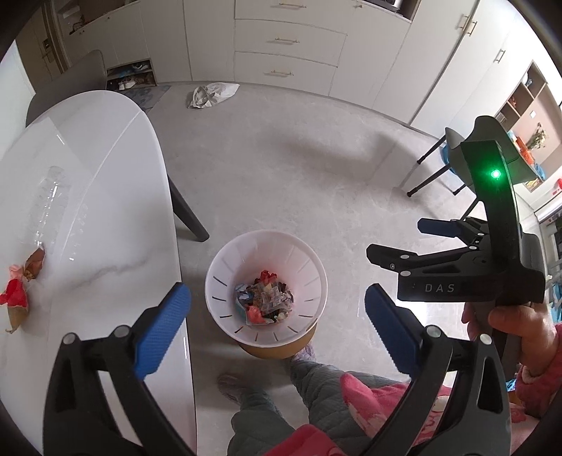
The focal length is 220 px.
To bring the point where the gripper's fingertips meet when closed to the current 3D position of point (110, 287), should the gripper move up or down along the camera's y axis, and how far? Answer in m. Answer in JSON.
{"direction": "down", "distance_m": 0.032}

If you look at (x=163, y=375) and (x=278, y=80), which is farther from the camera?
(x=278, y=80)

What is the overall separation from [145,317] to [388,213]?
1.308 metres

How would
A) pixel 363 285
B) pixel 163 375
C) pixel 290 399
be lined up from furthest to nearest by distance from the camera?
pixel 363 285 → pixel 290 399 → pixel 163 375

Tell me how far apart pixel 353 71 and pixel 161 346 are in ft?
5.965

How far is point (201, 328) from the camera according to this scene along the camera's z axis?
832 millimetres

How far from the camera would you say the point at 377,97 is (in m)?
1.394

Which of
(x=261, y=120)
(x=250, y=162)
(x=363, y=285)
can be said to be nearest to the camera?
(x=363, y=285)

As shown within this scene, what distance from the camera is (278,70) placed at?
135.6cm

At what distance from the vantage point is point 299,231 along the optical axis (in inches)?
41.64

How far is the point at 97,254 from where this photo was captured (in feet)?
0.660

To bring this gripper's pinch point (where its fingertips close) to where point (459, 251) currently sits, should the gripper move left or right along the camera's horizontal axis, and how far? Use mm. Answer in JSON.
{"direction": "right", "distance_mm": 140}

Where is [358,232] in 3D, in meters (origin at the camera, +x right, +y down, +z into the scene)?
(0.432, 0.015, 1.089)

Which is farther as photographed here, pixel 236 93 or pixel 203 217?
pixel 236 93

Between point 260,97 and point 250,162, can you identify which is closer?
point 250,162

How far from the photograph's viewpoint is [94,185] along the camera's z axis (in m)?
0.237

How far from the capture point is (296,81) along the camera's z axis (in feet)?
4.679

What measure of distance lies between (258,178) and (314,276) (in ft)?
2.622

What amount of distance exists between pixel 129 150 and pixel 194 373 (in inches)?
35.52

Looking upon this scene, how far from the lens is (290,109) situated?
1.423 m

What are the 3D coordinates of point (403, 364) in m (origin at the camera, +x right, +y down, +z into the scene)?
(0.050, 0.053, 0.063)

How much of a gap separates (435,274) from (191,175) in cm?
121.5

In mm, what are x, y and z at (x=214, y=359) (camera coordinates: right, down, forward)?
(-267, 558, 784)

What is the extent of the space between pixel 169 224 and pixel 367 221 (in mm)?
1091

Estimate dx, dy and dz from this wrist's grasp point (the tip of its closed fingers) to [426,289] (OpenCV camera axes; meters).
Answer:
(0.094, 0.003, -0.023)

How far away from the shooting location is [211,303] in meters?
0.420

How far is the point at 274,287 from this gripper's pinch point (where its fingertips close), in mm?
502
